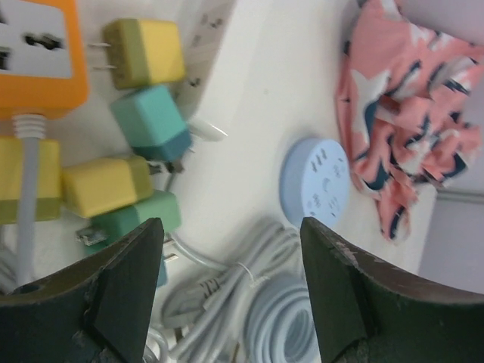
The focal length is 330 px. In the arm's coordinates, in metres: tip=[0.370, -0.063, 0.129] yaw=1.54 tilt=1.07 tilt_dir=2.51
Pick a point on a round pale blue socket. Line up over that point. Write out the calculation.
Round pale blue socket: pixel (314, 178)
Spot straight below the gripper: (143, 207)
Offset right in the picture ≈ 0.212 m
Offset up in the picture ≈ 0.009 m
Picture right, in the arm's axes = (cos(yaw), sin(yaw)) = (cos(1.54), sin(1.54)) = (0.031, 1.000)
Picture up, in the arm's axes = (-sin(yaw), cos(yaw)) = (-1.000, 0.031)
Move = offset right × picture right + offset up × picture up = 0.212 × (0.031, 1.000) + 0.009 × (-1.000, 0.031) = (-0.002, 0.212) m
New position = tip + move = (0.370, -0.063) + (-0.002, 0.212) = (0.368, 0.149) m
Length of the move = √((-0.002)² + 0.212²) = 0.212 m
Already lined up (within 0.02 m)? 0.212 ≥ 0.02, so no
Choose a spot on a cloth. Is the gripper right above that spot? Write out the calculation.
Cloth: pixel (414, 69)
Spot straight below the gripper: (143, 207)
Offset right in the picture ≈ 0.355 m
Offset up in the picture ≈ 0.142 m
Picture right, in the arm's axes = (cos(yaw), sin(yaw)) = (cos(1.54), sin(1.54)) = (0.031, 1.000)
Picture up, in the arm's axes = (-sin(yaw), cos(yaw)) = (-1.000, 0.031)
Move = offset right × picture right + offset up × picture up = 0.355 × (0.031, 1.000) + 0.142 × (-1.000, 0.031) = (-0.131, 0.359) m
New position = tip + move = (0.370, -0.063) + (-0.131, 0.359) = (0.239, 0.296) m
Length of the move = √((-0.131)² + 0.359²) = 0.382 m
Lined up (within 0.02 m)? 0.382 ≥ 0.02, so no
